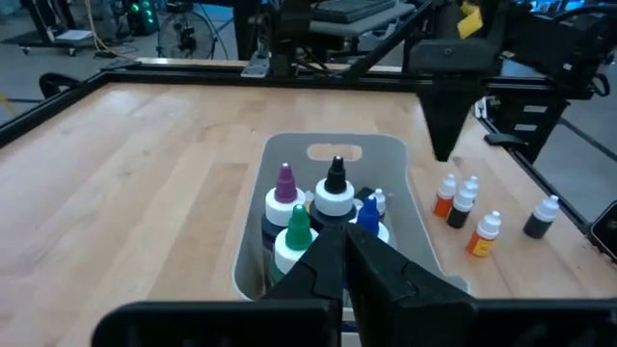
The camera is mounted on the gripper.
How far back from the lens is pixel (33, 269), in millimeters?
281
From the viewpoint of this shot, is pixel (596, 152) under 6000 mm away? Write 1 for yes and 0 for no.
1
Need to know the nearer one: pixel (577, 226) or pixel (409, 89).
pixel (577, 226)
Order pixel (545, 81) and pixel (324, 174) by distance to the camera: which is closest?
pixel (324, 174)
